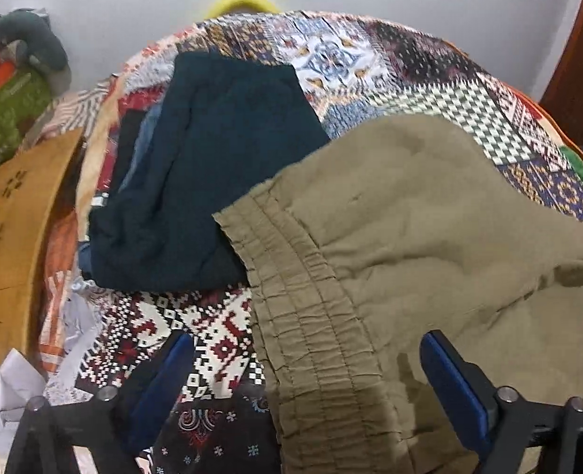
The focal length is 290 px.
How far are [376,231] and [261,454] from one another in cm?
14.7

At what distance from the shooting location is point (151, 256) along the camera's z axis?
8.94 inches

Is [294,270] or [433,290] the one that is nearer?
[433,290]

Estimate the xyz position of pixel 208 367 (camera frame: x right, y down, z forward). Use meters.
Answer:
(-0.062, 0.095, 0.191)

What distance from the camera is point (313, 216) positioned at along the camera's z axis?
20.5 centimetres

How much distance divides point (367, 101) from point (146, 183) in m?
0.319

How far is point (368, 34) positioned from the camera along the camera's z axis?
0.477 m

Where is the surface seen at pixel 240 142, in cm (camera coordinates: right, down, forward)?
(-5.5, -10.1, 29.4)

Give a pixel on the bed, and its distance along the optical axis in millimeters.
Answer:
[400, 72], 442 millimeters

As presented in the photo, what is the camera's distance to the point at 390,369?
4.68 inches

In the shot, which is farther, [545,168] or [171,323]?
[545,168]

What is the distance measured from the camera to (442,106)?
0.407 meters

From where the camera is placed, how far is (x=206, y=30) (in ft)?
1.487

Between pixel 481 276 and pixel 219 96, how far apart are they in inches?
13.14

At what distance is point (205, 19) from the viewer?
0.970 metres

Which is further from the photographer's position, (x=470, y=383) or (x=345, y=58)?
(x=345, y=58)

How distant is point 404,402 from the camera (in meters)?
0.106

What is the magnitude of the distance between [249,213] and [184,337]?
5.48 inches

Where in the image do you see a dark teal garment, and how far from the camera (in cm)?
(211, 176), 26.8 cm

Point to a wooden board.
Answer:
(4,251)
